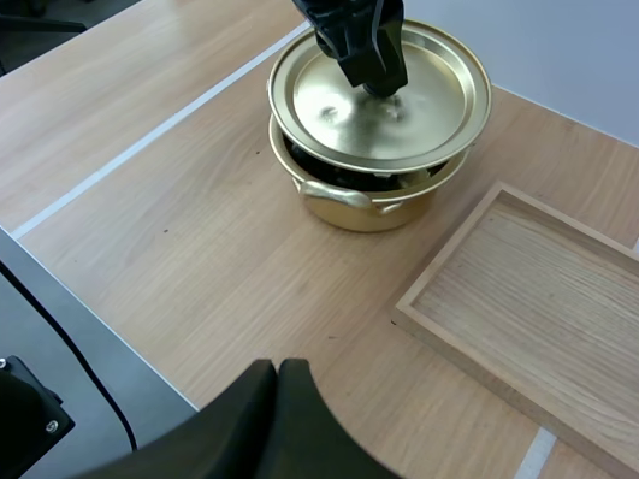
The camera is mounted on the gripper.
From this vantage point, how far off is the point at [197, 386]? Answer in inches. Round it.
13 inches.
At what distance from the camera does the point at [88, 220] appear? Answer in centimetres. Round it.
43 centimetres.
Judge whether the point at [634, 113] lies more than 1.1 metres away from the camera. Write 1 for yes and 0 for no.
0
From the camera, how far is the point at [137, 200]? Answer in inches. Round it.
17 inches.
